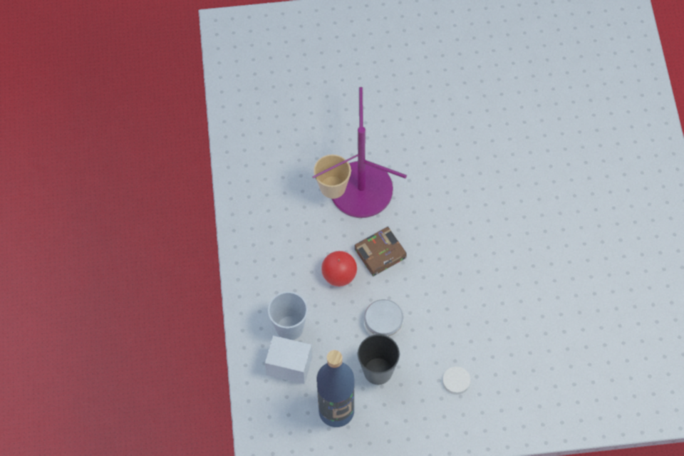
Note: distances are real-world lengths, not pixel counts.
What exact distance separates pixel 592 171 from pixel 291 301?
76.5 cm

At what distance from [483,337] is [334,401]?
40.9cm

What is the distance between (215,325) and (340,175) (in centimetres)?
110.5

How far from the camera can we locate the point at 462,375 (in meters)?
3.220

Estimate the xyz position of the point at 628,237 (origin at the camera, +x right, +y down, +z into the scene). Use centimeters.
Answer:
(63.6, 2.1, 338.0)

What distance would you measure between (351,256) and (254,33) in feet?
2.183

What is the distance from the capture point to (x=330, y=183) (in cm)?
334.7

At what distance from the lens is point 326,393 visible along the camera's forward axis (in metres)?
3.022

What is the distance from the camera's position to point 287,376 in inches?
126.59

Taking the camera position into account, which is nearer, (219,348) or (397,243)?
(397,243)

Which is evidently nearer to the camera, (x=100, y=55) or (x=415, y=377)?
(x=415, y=377)

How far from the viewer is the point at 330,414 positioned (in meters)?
3.118

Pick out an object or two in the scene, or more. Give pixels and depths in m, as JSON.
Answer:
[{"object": "can", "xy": [383, 318], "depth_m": 3.260}, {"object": "cap", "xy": [456, 380], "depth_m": 3.214}]

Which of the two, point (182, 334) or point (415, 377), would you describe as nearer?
point (415, 377)

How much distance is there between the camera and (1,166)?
14.936ft

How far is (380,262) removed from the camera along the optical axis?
3.326m

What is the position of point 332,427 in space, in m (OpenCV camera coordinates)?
(-0.020, 0.417, 3.188)

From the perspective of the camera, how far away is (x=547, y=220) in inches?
133.89
